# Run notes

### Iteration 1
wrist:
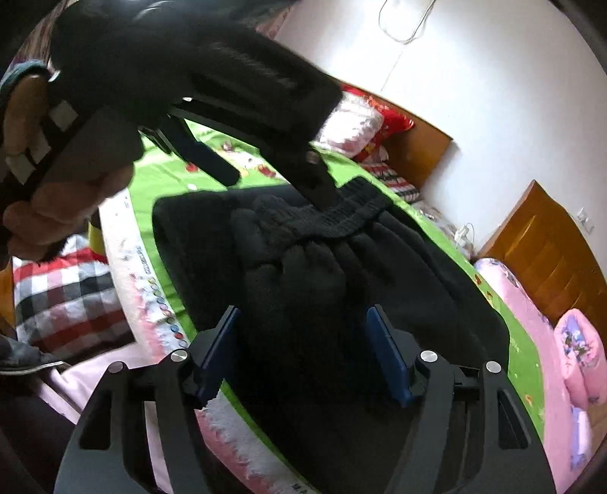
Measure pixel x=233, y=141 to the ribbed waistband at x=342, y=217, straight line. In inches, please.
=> Roughly 12.2 in.
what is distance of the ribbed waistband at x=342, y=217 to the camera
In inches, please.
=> Somewhere near 7.4 in.
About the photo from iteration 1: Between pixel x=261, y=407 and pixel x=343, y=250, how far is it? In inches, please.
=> approx 4.5 in
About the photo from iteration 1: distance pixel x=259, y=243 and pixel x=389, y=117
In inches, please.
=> Close to 59.5 in.

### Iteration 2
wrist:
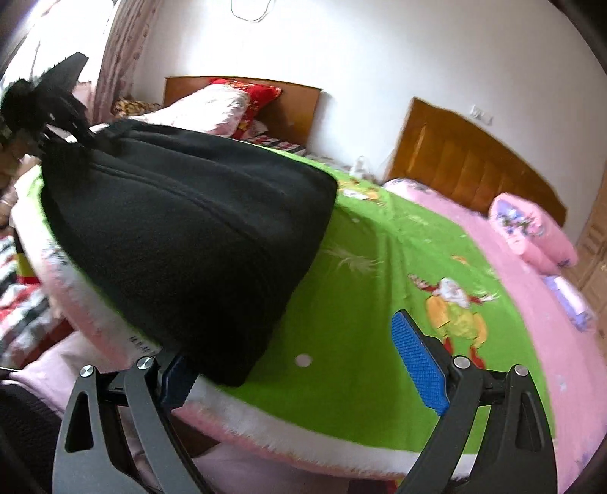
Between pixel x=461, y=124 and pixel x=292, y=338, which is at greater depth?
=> Pixel x=461, y=124 sits farther back.
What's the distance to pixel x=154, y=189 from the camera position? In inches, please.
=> That's 4.5 in.
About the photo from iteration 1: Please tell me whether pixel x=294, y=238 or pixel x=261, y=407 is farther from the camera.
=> It would be pixel x=294, y=238.
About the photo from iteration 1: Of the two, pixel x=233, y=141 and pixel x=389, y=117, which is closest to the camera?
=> It's pixel x=233, y=141.
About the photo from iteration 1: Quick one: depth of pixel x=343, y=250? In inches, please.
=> I'd say 6.4 in.
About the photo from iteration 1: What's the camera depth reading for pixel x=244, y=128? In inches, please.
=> Depth: 2.5 in.
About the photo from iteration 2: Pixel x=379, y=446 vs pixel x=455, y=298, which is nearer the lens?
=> Pixel x=379, y=446.
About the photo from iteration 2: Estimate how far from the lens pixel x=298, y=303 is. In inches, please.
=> Depth: 6.8 in.
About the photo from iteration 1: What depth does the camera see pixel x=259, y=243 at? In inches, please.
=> Somewhere near 5.6 in.
